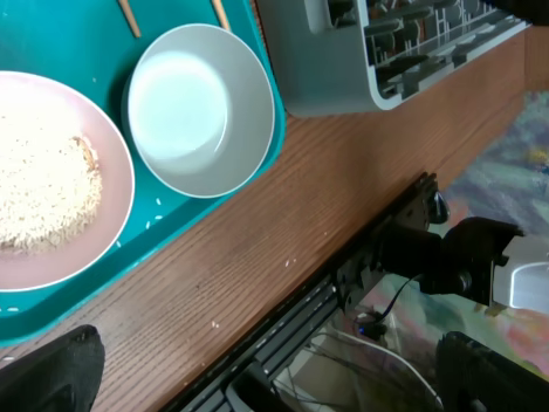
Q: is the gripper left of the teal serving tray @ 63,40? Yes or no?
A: No
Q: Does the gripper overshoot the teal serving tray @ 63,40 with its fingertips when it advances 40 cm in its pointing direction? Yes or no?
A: Yes
